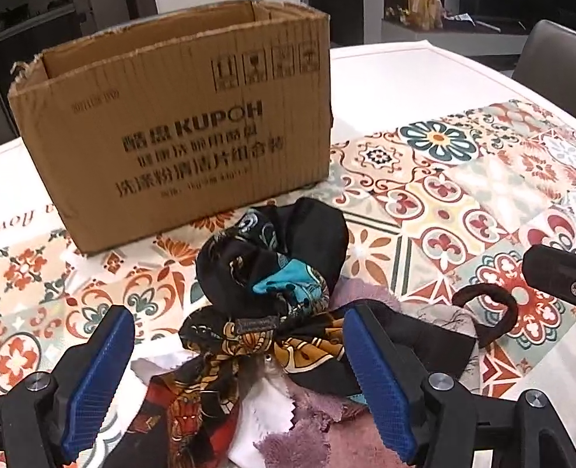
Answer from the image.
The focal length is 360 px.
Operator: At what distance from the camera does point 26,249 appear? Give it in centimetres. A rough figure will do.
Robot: 28 centimeters
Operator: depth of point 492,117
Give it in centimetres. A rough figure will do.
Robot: 42 centimeters
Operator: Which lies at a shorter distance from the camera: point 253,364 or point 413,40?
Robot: point 253,364
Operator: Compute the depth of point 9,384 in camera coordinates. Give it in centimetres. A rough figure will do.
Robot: 18 centimeters
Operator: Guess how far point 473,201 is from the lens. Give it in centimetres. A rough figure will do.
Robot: 31 centimeters
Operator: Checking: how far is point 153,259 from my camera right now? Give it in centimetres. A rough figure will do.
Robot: 27 centimeters
